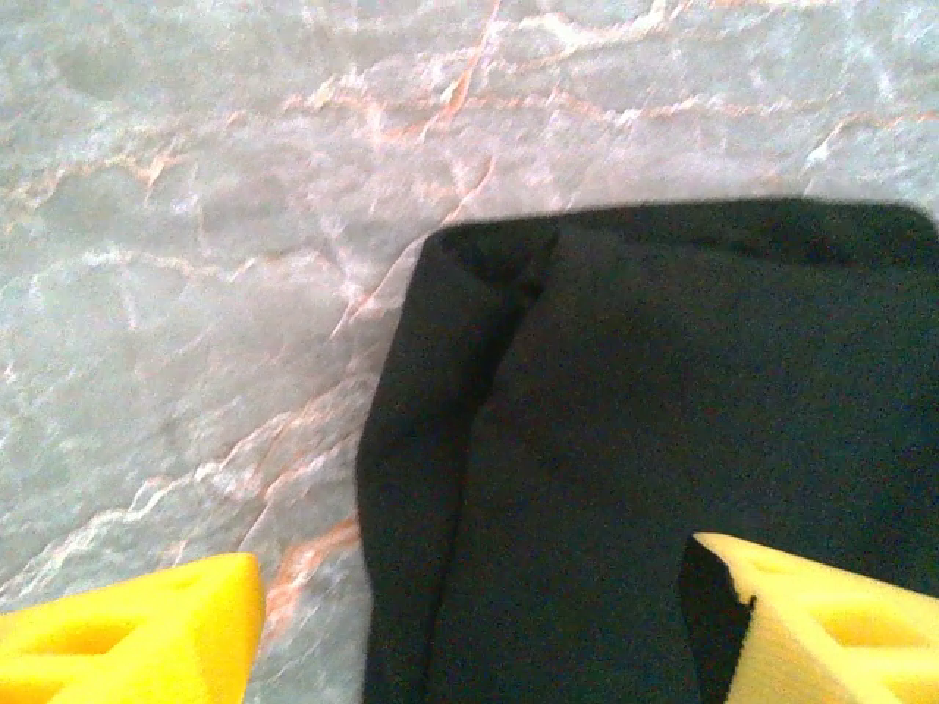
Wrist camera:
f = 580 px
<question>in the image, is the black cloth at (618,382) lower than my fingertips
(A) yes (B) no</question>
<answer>B</answer>
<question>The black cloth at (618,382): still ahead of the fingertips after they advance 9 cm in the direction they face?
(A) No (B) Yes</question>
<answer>A</answer>
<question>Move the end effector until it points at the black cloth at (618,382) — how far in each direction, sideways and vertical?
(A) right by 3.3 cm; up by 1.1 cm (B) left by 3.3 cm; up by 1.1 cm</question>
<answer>A</answer>
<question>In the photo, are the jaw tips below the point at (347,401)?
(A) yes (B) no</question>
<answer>A</answer>
